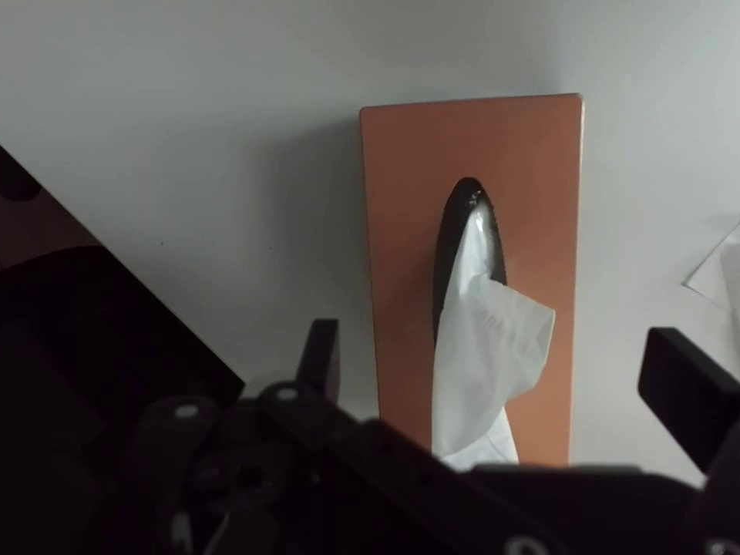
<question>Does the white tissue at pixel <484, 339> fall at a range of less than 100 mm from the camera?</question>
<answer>no</answer>
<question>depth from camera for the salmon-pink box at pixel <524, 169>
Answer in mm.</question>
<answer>about 292 mm</answer>
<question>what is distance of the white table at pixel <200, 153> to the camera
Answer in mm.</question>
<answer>about 465 mm</answer>
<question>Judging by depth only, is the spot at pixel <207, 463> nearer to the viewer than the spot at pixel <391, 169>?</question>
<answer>yes</answer>
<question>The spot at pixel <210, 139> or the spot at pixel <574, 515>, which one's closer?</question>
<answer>the spot at pixel <574, 515></answer>
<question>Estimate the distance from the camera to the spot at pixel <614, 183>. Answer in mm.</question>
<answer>about 398 mm</answer>
